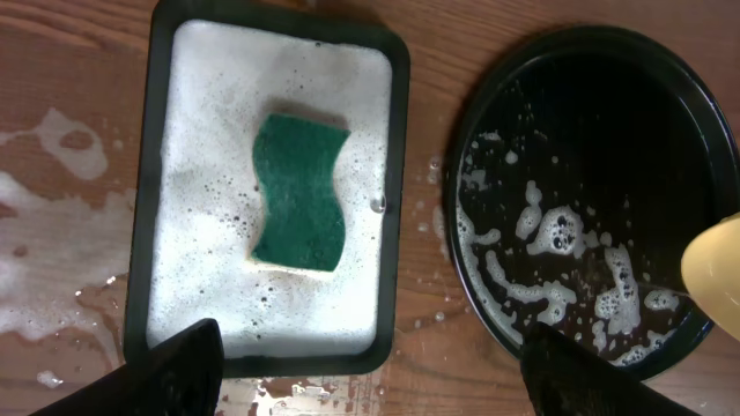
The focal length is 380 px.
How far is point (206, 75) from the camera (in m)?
0.289
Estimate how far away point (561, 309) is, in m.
0.369
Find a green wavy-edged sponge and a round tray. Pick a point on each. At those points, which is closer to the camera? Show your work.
Green wavy-edged sponge: at (301, 191), depth: about 28.5 cm
Round tray: at (601, 127), depth: about 38.8 cm
Depths: 28.5 < 38.8
Answer: green wavy-edged sponge
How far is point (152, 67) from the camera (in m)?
0.268
